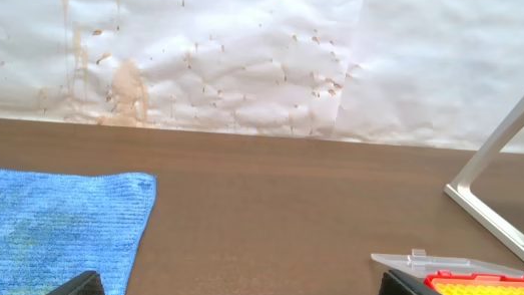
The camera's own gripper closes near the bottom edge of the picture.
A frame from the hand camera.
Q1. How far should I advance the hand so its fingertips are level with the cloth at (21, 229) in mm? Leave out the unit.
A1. 191

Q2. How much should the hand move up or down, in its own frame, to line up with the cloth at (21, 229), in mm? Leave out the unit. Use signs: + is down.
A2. +133

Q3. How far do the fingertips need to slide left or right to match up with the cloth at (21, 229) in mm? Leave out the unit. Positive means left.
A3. +236

